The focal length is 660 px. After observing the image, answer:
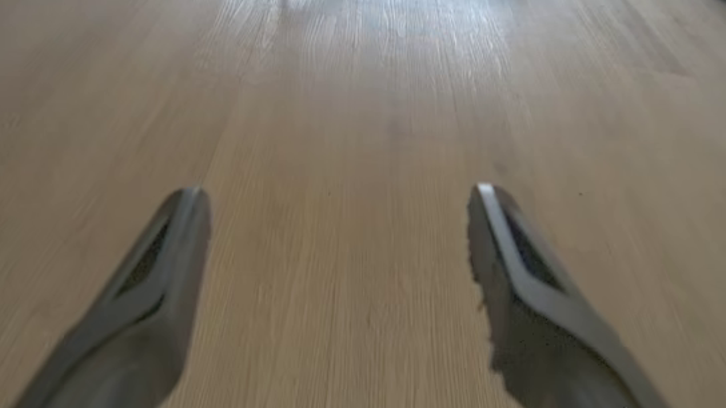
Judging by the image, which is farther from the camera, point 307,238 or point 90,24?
point 90,24

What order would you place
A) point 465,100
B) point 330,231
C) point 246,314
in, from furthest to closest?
point 465,100 → point 330,231 → point 246,314

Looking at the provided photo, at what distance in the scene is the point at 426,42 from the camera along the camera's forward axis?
1264 mm

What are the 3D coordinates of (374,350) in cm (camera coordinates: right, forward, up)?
(1.1, 70.6, -15.1)

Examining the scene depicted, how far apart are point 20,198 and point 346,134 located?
45.0 cm

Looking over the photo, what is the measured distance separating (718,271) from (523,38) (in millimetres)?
656

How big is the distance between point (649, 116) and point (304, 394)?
0.843 metres

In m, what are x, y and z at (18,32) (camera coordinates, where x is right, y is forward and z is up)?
(-0.591, 1.076, 0.293)

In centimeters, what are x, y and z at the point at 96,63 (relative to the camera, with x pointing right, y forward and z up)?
(-43.4, 103.3, 22.9)

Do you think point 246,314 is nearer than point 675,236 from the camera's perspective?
Yes

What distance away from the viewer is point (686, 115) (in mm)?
1199

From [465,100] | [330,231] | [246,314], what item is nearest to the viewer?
[246,314]

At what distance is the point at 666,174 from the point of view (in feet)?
3.408

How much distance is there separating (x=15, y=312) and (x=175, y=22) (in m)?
0.673

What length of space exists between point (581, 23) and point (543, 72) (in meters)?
0.299

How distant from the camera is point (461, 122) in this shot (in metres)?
1.063

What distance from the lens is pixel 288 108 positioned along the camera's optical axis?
40.09 inches

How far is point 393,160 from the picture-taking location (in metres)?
0.955

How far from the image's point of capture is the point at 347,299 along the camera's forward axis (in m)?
0.750

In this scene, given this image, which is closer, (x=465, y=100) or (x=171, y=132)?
(x=171, y=132)

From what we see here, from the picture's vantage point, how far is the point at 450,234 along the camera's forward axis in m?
0.856

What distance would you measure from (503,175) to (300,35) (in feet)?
1.624

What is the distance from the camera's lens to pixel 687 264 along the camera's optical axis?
2.892 ft
